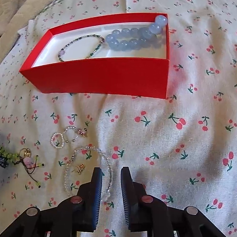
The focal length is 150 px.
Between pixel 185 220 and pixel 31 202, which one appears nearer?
pixel 185 220

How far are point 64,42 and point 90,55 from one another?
70mm

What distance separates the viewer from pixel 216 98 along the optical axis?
0.135m

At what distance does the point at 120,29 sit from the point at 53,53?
98 mm

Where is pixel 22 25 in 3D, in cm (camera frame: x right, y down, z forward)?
(-32.6, -34.0, 35.3)

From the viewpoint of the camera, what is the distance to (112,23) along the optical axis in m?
0.167

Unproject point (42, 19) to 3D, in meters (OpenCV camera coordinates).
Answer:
(-0.217, -0.302, 0.316)

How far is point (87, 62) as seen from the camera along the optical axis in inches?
4.92

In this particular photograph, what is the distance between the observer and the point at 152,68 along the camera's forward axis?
0.117 metres

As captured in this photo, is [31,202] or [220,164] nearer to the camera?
[220,164]

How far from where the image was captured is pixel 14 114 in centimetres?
21.7

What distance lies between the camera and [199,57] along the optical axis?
0.527 feet

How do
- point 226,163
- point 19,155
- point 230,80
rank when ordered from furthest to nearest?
point 19,155 > point 230,80 > point 226,163

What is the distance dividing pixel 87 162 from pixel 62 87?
0.332 feet

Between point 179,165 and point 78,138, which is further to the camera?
point 78,138

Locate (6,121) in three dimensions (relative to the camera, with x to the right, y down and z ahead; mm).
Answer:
(-212, 0, 220)

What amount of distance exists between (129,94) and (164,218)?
0.422ft

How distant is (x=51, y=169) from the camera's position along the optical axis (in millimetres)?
156

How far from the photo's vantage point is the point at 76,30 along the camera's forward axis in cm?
18.3

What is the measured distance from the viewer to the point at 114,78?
140 millimetres

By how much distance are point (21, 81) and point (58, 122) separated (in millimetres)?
166

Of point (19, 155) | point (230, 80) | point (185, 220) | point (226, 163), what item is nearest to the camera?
point (185, 220)

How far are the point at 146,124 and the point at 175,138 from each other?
3.2 centimetres
